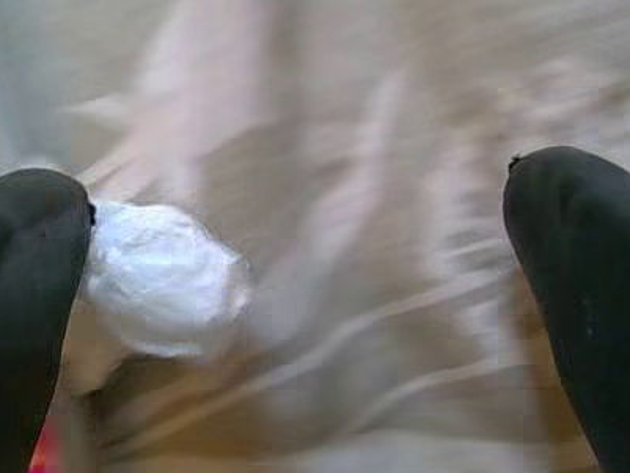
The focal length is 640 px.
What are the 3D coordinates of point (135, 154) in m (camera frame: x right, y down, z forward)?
(-0.033, -0.015, 0.117)

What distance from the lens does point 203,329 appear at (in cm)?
9.3

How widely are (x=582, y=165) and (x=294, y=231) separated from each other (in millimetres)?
51

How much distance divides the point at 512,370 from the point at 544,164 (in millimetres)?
40

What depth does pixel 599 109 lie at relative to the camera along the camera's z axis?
10.3 centimetres

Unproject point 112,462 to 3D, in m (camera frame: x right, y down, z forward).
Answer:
(-0.042, 0.046, 0.126)

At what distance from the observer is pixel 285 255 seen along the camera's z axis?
11.5cm

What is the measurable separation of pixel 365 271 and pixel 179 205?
36 millimetres

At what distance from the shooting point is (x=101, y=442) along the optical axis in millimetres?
124

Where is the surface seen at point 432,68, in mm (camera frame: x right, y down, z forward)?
(20, -28, 109)

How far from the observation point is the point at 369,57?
0.11 metres

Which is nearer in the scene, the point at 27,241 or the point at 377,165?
the point at 27,241

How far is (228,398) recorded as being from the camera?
119mm

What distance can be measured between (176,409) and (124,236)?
0.129 ft

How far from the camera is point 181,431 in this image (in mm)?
120

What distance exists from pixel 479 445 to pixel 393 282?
0.03m

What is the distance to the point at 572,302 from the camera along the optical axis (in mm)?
81

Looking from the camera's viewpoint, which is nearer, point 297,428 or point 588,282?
point 588,282

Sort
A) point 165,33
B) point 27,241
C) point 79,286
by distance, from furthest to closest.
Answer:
1. point 165,33
2. point 79,286
3. point 27,241

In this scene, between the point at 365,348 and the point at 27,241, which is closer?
the point at 27,241

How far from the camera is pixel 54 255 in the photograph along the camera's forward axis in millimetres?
81

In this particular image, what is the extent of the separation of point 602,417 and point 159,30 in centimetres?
9.6

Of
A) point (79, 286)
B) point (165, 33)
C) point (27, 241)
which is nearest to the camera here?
point (27, 241)
